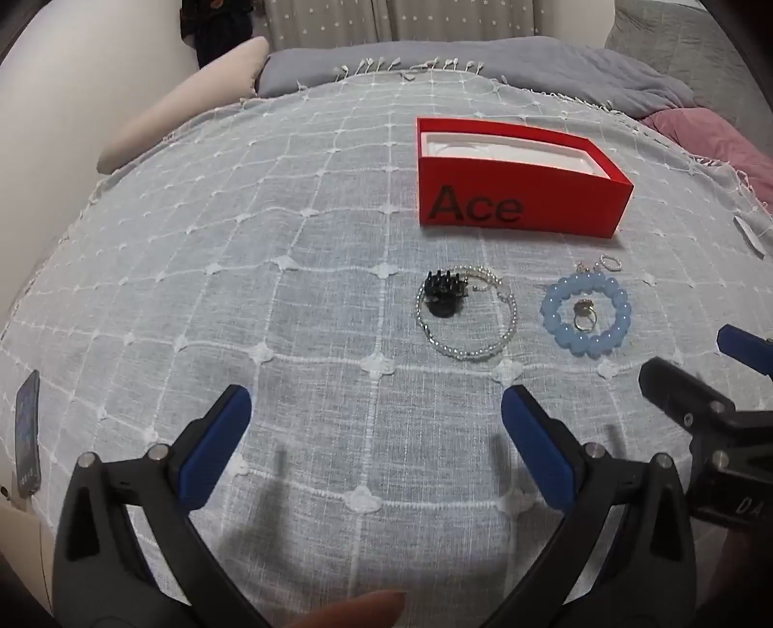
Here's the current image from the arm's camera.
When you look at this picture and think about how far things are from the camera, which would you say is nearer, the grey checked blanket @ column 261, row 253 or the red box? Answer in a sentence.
I'd say the red box.
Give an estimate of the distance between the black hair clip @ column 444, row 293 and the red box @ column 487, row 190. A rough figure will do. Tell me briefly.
About 85 millimeters, straight-line.
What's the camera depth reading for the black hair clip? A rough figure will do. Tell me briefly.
Somewhere near 163 millimeters.
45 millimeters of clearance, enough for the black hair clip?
Yes
